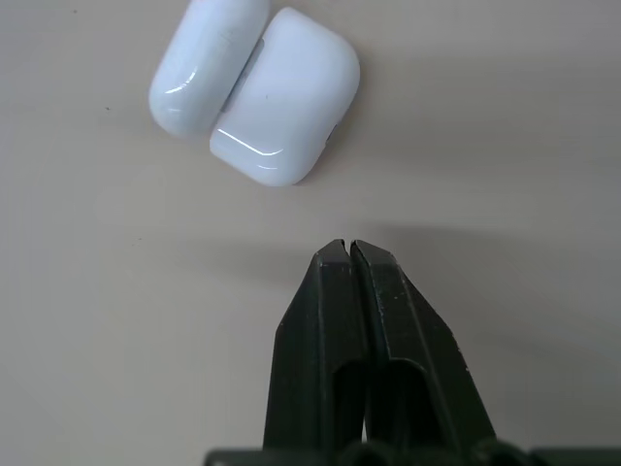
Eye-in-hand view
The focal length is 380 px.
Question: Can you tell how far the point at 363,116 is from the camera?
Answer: approx. 11.6 cm

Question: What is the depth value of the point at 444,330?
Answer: approx. 6.7 cm

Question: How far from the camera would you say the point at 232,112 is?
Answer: approx. 11.2 cm

